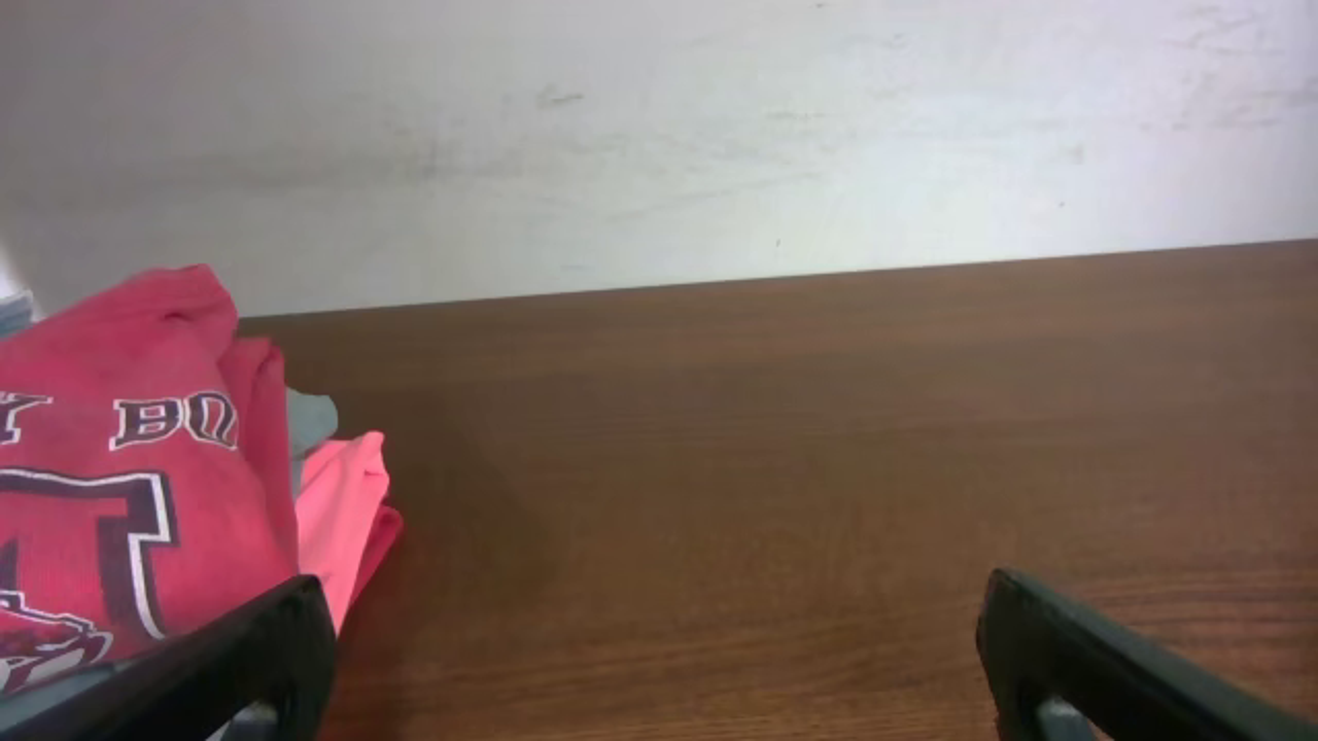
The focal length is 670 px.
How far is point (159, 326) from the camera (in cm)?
28.3
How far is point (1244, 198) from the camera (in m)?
0.620
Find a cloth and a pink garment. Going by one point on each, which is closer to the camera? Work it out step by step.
Cloth: pixel (149, 525), depth ≈ 19.8 cm
Pink garment: pixel (351, 527), depth ≈ 32.1 cm
Comparison: 19.8 < 32.1
Answer: cloth
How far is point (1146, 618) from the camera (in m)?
0.284
